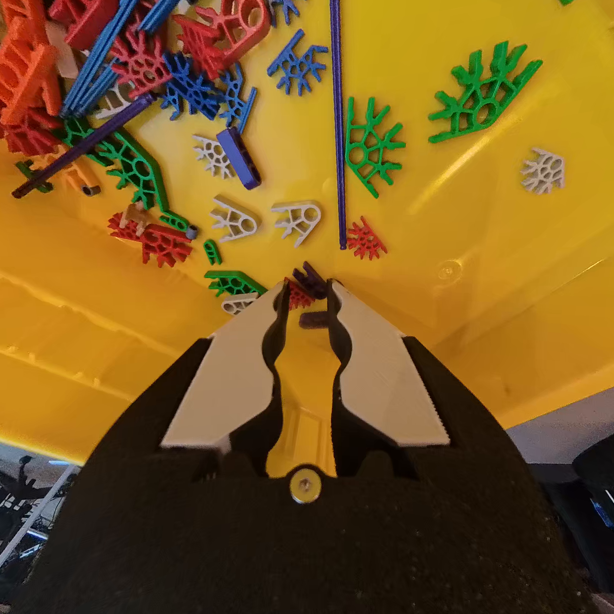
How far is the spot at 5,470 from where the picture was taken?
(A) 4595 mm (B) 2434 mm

(B) 2434 mm

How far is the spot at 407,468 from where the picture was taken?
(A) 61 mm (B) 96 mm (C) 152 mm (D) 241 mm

(A) 61 mm

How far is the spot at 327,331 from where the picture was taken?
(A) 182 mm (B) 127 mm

(A) 182 mm

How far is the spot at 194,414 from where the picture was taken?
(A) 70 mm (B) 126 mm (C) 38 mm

(A) 70 mm

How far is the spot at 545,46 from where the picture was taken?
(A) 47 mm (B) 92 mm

(B) 92 mm

